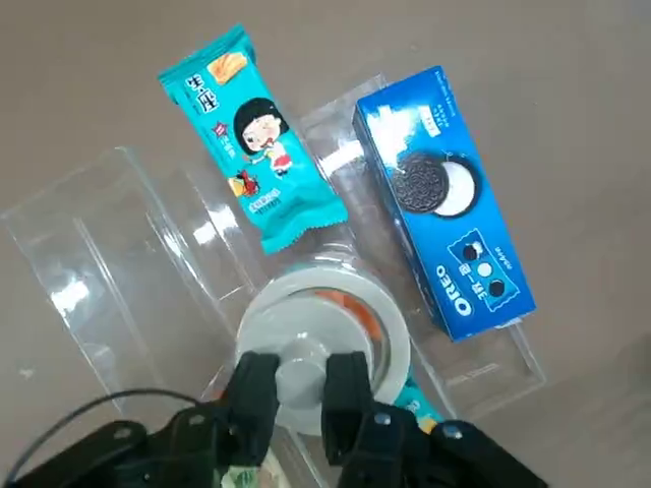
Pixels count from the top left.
Seen from the camera, the teal snack packet at [254, 137] lies at a depth of 8.5 inches.
Looking at the metal lid at [301, 374] and pixel [114, 303], the camera sits closer to the metal lid at [301, 374].
The blue cookie box at [442, 198] and the metal lid at [301, 374] sit about 6.7 inches from each other.
From the viewpoint of this photo, pixel [555, 121] is 13.2 inches away.
The estimated distance from the teal snack packet at [254, 137] to pixel [414, 441] is 6.8 inches.
